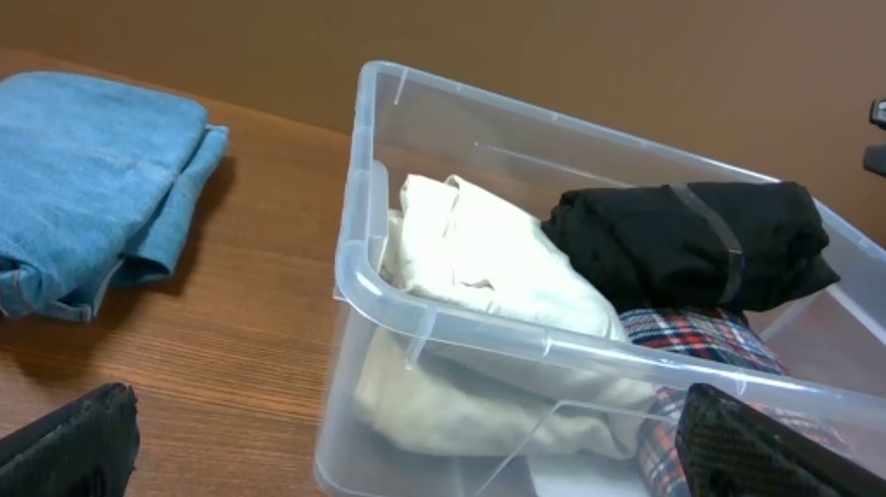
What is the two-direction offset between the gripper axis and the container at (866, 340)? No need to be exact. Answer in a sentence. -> The alignment correction needed for the container at (866, 340) in the tool frame is 302 mm to the right and 166 mm down.
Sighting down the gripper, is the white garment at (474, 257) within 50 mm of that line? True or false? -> false
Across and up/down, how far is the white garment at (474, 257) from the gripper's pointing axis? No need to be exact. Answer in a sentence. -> The alignment correction needed for the white garment at (474, 257) in the gripper's own frame is 37 mm to the right and 99 mm down.
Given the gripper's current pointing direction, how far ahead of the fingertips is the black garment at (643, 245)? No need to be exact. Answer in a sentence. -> Ignoring sideways offset, the black garment at (643, 245) is ahead of the fingertips along the gripper's axis by 241 mm.
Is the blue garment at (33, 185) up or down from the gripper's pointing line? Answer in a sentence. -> For pointing at the blue garment at (33, 185), the required vertical shift in the gripper's own frame is down.
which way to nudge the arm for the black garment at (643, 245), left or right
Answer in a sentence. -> The lateral correction needed for the black garment at (643, 245) is to the right.
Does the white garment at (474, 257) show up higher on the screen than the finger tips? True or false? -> True.
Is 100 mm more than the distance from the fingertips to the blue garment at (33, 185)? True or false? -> false
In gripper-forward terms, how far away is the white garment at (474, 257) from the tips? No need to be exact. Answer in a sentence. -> The gripper's remaining advance to be level with the white garment at (474, 257) is 219 mm.
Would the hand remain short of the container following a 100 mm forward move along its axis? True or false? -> true
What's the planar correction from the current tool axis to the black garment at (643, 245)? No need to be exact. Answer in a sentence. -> In gripper coordinates, pointing the fingers straight at the black garment at (643, 245) calls for a shift of 147 mm to the right and 103 mm down.
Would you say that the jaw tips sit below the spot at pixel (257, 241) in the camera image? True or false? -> True.
